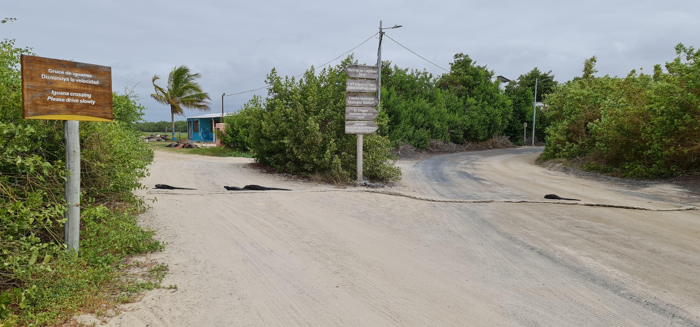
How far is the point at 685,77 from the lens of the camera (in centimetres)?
1063

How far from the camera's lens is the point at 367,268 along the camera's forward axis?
167 inches

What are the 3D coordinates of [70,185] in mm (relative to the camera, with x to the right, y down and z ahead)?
(-2798, 220, 3906)

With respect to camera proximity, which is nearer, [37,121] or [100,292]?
[100,292]

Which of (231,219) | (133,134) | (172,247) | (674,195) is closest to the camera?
(172,247)

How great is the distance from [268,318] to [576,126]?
17828 millimetres

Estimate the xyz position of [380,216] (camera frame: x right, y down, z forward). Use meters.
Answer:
(0.54, 0.93, 6.87)

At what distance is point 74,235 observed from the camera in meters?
3.89

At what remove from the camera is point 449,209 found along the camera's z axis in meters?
7.64

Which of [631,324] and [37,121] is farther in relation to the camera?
[37,121]

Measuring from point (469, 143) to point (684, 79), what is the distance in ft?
66.9

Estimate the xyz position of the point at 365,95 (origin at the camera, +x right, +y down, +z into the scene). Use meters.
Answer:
(0.42, -1.84, 10.57)

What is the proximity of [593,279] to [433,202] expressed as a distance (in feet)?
14.5

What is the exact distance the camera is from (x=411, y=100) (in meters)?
27.7

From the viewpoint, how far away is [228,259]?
4379 millimetres

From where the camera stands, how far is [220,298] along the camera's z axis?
3.40m

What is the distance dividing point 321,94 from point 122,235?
8042 millimetres

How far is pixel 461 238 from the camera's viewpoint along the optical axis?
5555 millimetres

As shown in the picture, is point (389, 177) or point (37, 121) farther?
point (389, 177)

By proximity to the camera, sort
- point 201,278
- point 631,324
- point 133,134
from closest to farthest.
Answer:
point 631,324
point 201,278
point 133,134

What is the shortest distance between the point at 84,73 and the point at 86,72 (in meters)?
0.02

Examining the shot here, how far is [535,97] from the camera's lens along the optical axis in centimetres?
3784

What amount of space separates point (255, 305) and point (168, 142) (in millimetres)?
32432
